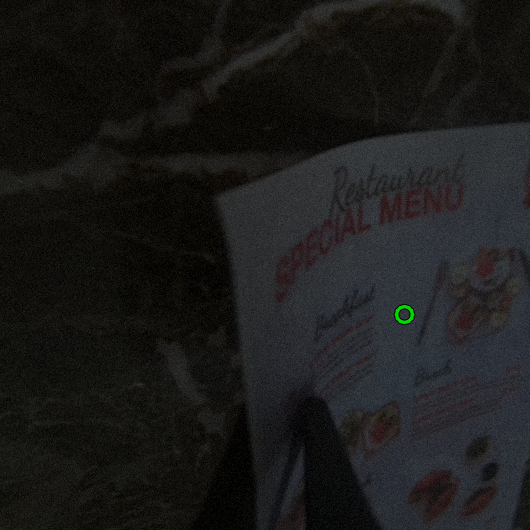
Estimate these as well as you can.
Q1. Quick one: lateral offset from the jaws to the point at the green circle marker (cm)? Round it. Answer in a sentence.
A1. Taken left-right from the claw, the point at the green circle marker is located 4 cm to the right.

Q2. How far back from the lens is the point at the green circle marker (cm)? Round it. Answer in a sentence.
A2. From the viewpoint of this photo, the point at the green circle marker is 12 cm away.

